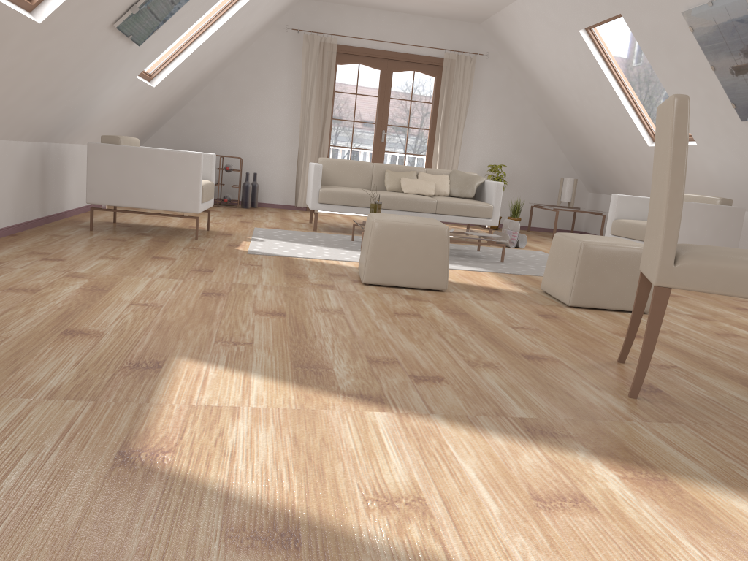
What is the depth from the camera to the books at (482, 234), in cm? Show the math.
Edges: (465, 233), (502, 236)
Actual size across the line of sight ≈ 31.1 cm
Size in the image = √((502 − 465)² + (236 − 233)²) = 37 px
Focal length ≈ 650 px
Distance = focal length × actual size ÷ size in the image = 650 × 31.1 ÷ 37 = 546.4 cm
